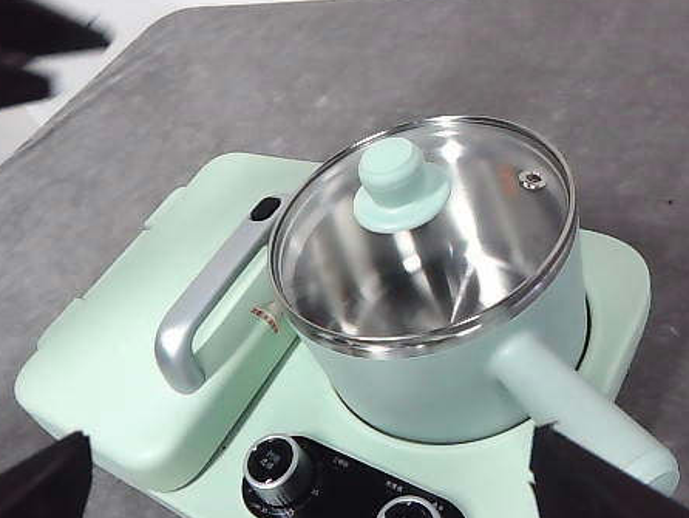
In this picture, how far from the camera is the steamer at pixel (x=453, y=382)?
0.321 meters

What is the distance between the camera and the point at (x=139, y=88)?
0.906 meters

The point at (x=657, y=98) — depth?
0.567 meters

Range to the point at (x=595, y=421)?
0.274 meters

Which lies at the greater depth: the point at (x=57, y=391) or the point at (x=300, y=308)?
the point at (x=57, y=391)

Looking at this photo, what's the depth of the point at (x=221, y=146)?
0.744 meters

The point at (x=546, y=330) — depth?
0.321 meters

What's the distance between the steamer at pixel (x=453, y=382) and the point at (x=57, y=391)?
0.259 meters

